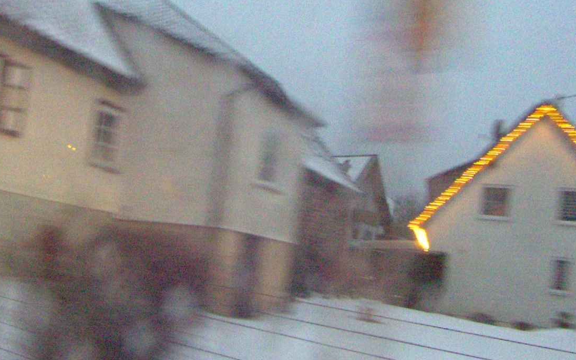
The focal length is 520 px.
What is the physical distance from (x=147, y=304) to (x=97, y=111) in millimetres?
8466

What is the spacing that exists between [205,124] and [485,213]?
51.6ft

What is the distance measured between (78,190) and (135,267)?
7.60 m

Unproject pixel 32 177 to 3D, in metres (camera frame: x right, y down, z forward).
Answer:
(-4.90, -0.07, 9.49)

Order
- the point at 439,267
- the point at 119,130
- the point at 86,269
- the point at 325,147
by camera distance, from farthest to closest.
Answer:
the point at 325,147 > the point at 439,267 > the point at 119,130 > the point at 86,269

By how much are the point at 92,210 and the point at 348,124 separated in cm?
953

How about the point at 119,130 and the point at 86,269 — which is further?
the point at 119,130

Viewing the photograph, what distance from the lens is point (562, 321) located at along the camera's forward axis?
62.5 feet

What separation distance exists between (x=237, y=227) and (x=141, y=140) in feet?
10.00

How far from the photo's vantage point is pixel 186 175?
1069 cm

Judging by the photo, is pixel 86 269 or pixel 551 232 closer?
pixel 86 269

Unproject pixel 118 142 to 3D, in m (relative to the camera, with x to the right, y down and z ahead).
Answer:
(-3.87, -0.83, 11.62)

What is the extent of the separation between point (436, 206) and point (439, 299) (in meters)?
4.17

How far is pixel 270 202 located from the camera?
11.5m

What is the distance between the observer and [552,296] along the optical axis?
70.0ft

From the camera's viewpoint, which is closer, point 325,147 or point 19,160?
point 19,160

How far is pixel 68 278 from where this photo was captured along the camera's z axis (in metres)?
3.83

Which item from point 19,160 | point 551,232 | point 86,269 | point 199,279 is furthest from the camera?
point 551,232

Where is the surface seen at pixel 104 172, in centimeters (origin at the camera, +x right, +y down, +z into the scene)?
(-406, -17, 1114)

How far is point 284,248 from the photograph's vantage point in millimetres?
12306

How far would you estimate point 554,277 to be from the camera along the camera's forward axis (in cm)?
2154

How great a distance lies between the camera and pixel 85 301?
3.69m

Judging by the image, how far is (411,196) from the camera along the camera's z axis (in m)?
2.68
